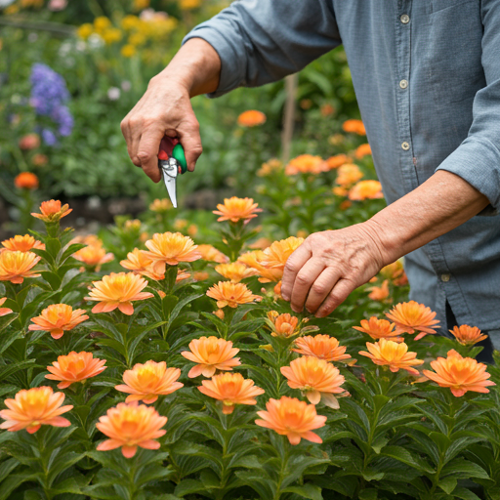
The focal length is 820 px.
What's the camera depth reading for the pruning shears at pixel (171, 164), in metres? 1.37
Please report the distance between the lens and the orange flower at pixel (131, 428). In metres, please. 0.89
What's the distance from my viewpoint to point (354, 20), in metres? 1.53
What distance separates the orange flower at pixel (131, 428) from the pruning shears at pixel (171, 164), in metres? 0.59
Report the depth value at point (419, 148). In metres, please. 1.44
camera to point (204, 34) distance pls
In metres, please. 1.58
